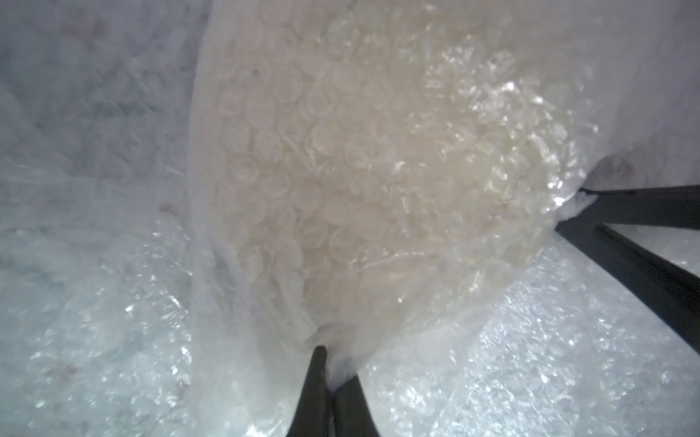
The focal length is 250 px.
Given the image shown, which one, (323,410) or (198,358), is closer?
(323,410)

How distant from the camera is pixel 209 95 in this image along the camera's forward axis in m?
0.094

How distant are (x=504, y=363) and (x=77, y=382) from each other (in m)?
0.206

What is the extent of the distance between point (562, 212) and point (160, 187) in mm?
166

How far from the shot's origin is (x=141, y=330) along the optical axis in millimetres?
106

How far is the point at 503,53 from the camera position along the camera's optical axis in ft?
0.274

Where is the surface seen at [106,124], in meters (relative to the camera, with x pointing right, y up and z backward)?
(-0.094, 0.034, -0.090)

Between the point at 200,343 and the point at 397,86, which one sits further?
the point at 200,343

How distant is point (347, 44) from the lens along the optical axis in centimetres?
8.0

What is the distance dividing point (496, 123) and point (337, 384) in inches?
3.69

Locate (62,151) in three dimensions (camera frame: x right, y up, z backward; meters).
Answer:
(-0.111, 0.024, -0.089)

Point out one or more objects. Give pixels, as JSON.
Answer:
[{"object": "bubble wrap", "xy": [380, 151]}]

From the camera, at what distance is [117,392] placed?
0.358ft

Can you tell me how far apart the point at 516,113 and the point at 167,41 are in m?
0.128

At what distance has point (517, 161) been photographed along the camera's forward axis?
0.093 metres

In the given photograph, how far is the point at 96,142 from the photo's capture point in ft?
0.297

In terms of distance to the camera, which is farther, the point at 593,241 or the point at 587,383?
the point at 587,383

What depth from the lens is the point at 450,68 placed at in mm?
80
